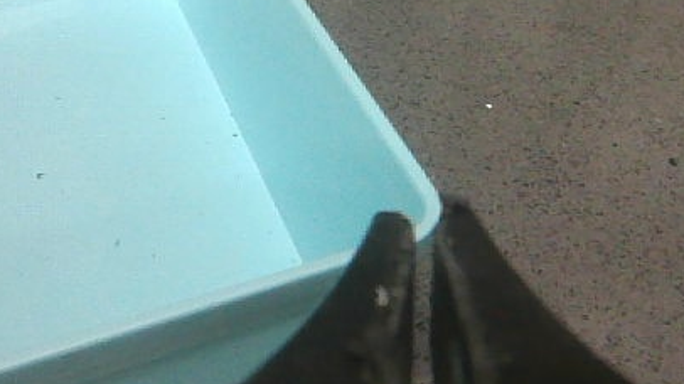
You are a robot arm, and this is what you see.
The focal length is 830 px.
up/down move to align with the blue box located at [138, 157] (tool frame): 8.5 cm down
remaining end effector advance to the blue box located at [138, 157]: 22.3 cm
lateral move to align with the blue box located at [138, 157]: 11.7 cm left
